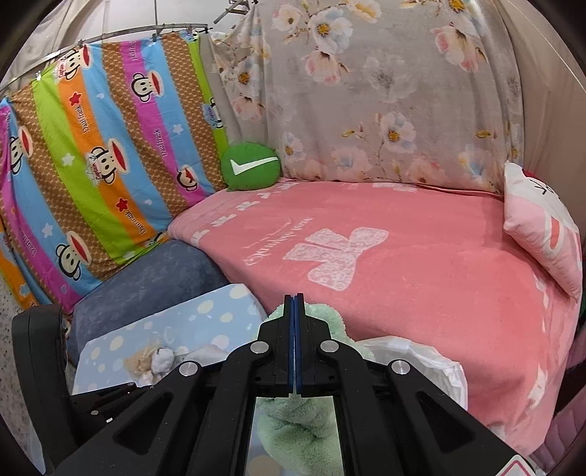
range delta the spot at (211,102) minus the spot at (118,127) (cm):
38
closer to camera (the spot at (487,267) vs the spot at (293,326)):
spot at (293,326)
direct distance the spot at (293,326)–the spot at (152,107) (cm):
124
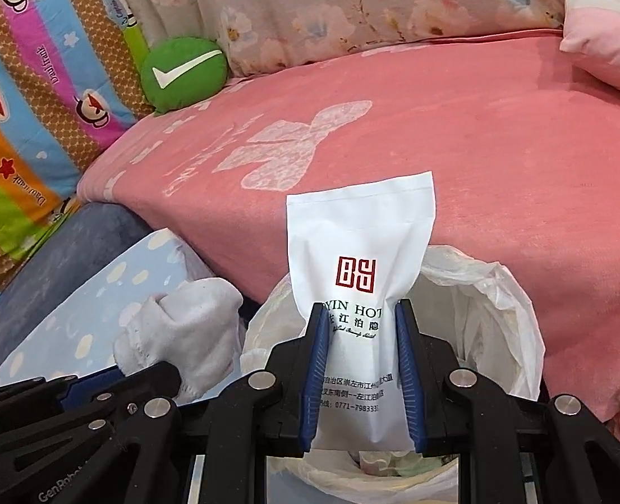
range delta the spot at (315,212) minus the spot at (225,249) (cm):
-42
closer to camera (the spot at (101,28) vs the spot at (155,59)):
spot at (101,28)
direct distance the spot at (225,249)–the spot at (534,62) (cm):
67
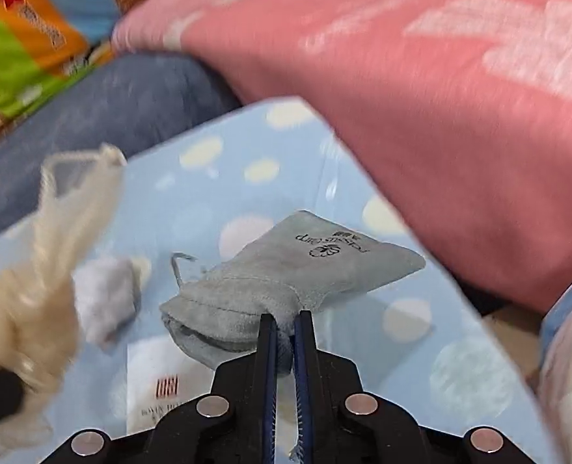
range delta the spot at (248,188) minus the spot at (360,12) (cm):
-11
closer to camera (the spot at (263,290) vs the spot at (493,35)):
spot at (263,290)
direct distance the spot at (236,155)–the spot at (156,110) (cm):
34
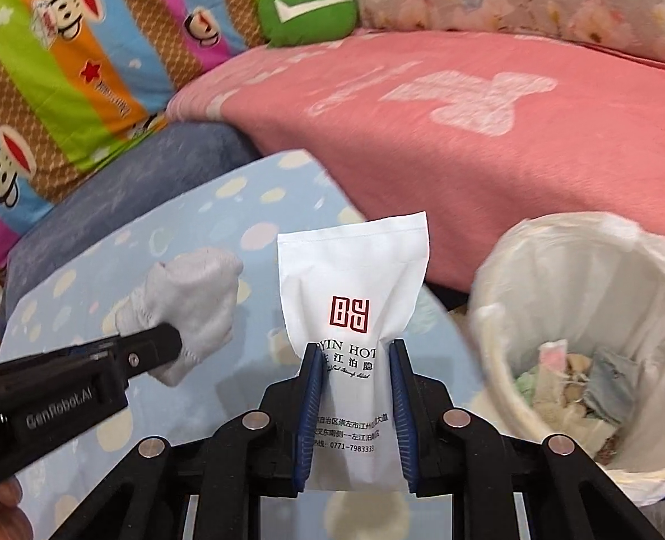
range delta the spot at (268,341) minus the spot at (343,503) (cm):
10
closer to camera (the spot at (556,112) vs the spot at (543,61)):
spot at (556,112)
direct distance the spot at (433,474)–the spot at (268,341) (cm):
23
